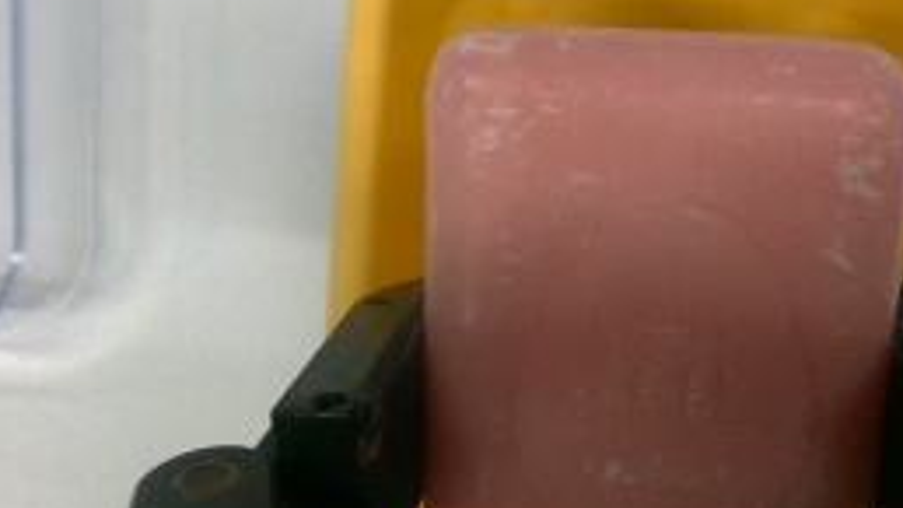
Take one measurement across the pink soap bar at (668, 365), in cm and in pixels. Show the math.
Actual size ~ 4.5 cm
Edge pixels: (430, 357), (884, 373)
Apparent size = sqrt((884 - 430)**2 + (373 - 357)**2) = 454 px
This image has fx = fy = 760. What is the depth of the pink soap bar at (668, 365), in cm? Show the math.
Depth = focal length * actual size / apparent size = 760 * 4.5 / 454 = 7.5 cm
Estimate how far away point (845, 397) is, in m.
0.074
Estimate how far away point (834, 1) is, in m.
0.115
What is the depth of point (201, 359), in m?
0.153
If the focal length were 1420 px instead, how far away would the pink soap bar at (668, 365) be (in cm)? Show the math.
Depth = focal length * actual size / apparent size = 1420 * 4.5 / 454 = 14.1 cm
